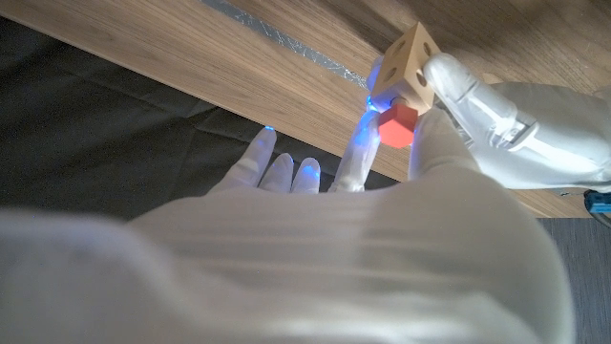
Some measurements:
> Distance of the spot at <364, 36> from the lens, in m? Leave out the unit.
0.252
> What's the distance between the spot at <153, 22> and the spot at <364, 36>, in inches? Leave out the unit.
11.6
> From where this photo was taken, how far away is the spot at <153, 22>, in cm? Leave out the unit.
30.1
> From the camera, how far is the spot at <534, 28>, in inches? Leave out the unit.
8.1
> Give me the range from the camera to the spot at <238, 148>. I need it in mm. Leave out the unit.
492
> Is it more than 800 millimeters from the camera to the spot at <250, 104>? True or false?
false
